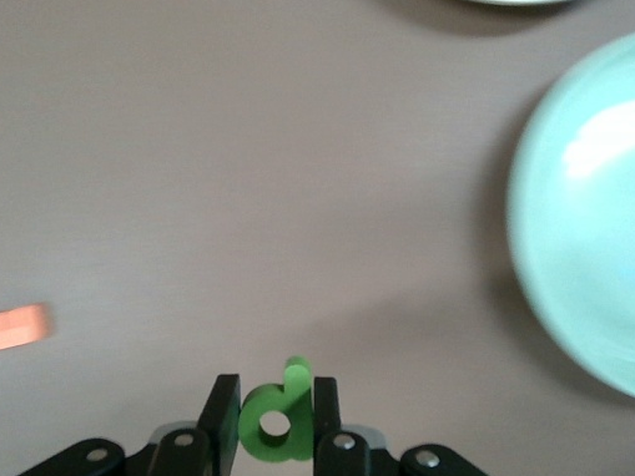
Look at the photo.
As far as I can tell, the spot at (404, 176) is 272 mm from the camera.
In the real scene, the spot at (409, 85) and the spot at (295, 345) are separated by 160 mm, point to point.
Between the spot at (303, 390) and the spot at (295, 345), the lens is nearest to the spot at (303, 390).
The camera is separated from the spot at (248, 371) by 265 mm.
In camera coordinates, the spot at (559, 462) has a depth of 270 mm.
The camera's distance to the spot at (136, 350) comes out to 264 mm.
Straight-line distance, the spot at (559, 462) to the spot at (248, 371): 180 mm.
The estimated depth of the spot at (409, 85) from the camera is 274 mm.
